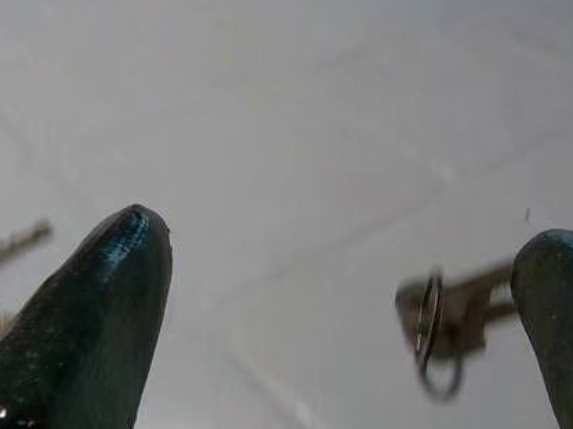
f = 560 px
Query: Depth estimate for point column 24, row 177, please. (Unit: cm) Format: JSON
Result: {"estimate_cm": 23.1}
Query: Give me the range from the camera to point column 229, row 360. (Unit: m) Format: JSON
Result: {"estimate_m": 0.160}
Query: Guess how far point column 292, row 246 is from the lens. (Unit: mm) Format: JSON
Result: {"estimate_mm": 194}
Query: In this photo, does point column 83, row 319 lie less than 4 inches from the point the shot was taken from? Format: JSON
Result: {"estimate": true}
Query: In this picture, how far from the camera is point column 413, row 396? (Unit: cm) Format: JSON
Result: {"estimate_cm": 14.9}
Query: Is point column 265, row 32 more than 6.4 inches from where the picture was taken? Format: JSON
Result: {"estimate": true}
